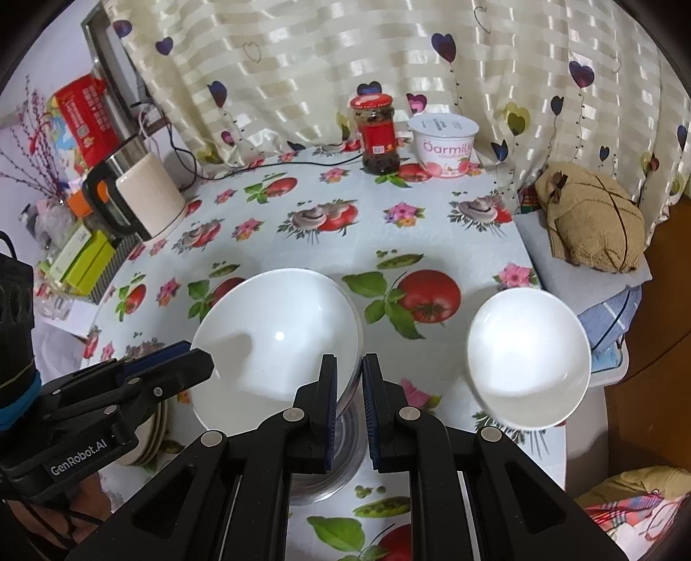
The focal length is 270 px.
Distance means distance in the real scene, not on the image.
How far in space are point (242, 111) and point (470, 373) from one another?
1.883 ft

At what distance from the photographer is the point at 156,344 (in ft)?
1.005

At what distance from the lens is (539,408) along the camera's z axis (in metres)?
0.148

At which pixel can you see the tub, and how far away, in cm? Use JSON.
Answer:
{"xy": [445, 145], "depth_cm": 32.8}

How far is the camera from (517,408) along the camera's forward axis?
157 mm

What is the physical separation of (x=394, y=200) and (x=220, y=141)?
1.547 feet

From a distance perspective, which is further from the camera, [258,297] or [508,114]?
[508,114]

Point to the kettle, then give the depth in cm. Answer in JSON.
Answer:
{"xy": [151, 194], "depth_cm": 41.2}

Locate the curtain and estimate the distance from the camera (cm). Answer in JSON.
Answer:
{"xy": [346, 65], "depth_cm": 34.3}

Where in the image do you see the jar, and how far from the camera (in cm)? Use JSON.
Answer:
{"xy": [378, 130], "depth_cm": 34.6}

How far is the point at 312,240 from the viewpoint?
35.2 cm

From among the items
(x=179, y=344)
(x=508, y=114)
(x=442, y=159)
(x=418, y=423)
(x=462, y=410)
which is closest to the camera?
(x=418, y=423)

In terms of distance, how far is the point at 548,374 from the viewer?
0.557ft

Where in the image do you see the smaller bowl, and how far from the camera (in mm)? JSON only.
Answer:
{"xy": [529, 358], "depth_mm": 187}

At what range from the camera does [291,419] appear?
0.075 m

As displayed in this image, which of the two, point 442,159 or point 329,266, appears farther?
point 442,159

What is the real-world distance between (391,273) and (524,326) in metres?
0.154

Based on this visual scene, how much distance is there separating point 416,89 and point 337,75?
154 millimetres

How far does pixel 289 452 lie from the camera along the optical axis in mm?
66

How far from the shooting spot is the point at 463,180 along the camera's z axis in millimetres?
372

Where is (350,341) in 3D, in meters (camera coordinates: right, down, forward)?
(0.003, 0.025, 0.138)

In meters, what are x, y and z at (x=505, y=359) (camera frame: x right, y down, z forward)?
(0.139, 0.057, 0.194)

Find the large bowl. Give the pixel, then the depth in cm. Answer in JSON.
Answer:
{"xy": [277, 341], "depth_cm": 17.9}
